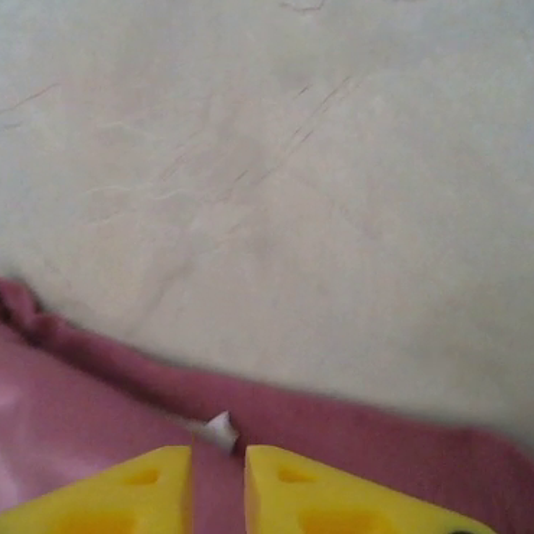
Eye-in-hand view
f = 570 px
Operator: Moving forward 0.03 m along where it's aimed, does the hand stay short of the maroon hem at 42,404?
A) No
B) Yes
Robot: B
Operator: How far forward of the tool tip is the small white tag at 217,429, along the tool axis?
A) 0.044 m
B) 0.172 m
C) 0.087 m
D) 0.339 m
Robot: A
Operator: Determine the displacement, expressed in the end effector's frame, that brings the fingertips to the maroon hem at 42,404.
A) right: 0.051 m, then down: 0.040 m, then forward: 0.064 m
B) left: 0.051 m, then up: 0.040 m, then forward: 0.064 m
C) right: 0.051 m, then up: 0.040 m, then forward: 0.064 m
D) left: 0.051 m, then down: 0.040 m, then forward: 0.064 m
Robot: D
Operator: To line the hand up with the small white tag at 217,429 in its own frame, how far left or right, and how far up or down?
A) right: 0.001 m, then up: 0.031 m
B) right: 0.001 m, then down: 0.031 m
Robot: B
